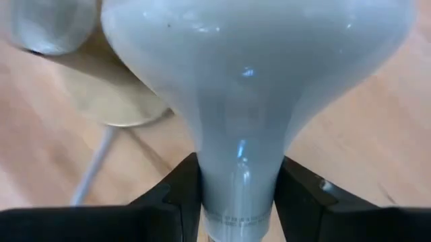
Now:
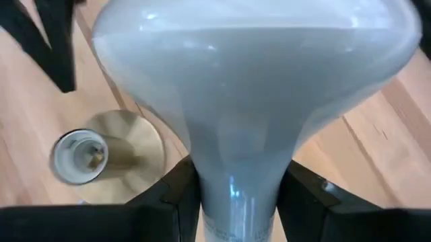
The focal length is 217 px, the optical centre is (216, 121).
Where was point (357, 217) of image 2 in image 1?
on the gripper
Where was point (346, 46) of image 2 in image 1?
moved
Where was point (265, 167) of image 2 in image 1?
moved
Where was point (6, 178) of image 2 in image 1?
[33, 129]
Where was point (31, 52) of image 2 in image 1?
moved
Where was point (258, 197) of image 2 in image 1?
moved
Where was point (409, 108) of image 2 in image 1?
out of view
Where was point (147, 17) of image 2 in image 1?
out of view
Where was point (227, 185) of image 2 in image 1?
moved
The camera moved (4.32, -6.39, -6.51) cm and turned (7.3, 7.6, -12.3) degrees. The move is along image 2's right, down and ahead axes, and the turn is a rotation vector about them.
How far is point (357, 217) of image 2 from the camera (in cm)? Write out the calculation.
In image 1: it moves with the camera, so can't triangulate
Estimated depth: about 4.8 cm
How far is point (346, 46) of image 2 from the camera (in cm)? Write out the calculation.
In image 1: it moved, so can't triangulate
Estimated depth: about 4.7 cm
